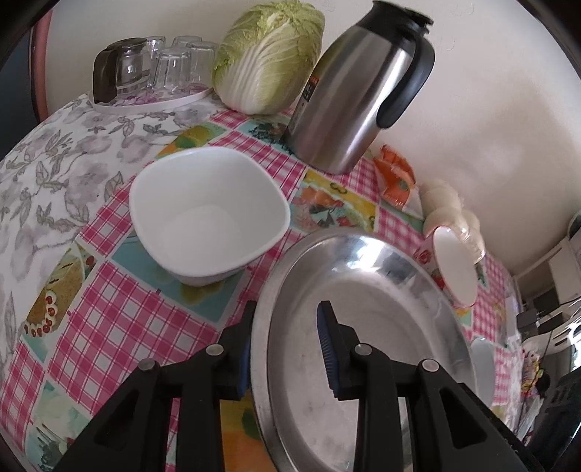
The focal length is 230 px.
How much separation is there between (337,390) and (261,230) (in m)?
0.137

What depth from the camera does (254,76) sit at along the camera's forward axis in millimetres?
257

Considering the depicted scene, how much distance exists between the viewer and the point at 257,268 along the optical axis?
20.4cm

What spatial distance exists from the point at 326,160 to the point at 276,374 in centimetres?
28.1

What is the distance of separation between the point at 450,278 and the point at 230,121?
1.238 ft

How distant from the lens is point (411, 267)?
20.2 centimetres

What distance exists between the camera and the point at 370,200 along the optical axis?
328 millimetres

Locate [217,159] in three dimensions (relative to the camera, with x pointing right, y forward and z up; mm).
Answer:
(-63, 182, 67)

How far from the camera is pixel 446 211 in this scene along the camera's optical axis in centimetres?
29.6

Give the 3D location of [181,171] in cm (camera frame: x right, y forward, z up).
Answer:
(-9.0, 17.0, 5.5)

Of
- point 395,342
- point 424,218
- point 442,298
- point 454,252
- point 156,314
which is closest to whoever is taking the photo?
point 156,314

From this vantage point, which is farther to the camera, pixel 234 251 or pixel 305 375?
pixel 234 251

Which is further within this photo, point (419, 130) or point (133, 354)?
point (419, 130)

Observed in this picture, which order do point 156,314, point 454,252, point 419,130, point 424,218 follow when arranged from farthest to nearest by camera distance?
point 419,130 > point 424,218 > point 454,252 > point 156,314

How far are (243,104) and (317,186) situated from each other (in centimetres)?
17.3

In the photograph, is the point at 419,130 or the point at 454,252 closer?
the point at 454,252

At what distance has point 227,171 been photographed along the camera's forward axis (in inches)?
7.46

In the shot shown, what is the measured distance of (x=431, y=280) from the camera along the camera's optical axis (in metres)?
0.202

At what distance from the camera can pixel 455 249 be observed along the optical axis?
0.265 meters

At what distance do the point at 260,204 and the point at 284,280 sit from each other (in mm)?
84

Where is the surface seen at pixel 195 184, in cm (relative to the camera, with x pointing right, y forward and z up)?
(-8.5, 18.9, 4.7)

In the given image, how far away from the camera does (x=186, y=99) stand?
303 millimetres

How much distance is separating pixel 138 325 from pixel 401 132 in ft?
1.773
